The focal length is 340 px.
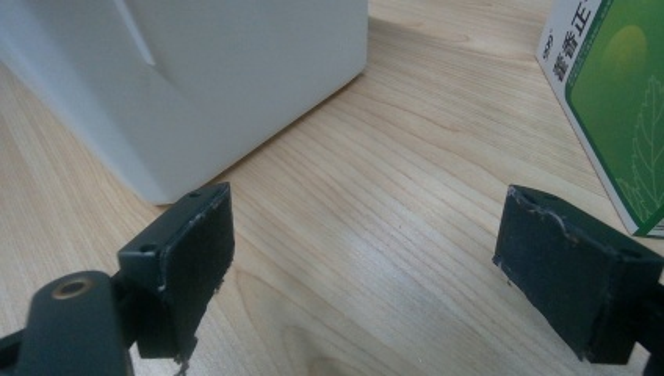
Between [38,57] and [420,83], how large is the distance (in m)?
0.185

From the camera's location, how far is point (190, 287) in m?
0.074

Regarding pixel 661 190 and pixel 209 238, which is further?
pixel 661 190

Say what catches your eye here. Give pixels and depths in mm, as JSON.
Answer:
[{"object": "green-and-white carton", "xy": [619, 101], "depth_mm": 140}, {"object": "box", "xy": [194, 77], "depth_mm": 135}]

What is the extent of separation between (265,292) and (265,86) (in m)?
0.095

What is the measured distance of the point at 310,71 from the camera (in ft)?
0.599

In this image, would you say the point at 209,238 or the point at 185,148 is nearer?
the point at 209,238

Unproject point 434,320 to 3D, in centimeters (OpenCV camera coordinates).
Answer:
(3.6, 4.7, 11.9)

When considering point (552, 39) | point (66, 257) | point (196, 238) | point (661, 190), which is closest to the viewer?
point (196, 238)

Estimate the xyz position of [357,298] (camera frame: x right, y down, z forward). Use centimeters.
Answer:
(1.0, 4.1, 12.6)

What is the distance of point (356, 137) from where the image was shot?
0.187 m

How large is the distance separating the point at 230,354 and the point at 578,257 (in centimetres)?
10.7

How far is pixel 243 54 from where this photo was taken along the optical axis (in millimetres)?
146

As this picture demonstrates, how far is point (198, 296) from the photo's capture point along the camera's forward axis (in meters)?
0.077

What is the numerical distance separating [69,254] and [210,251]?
4.37 inches

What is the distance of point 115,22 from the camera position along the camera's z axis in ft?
0.349

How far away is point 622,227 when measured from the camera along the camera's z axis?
0.446 ft

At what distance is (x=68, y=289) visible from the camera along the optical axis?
0.197 ft
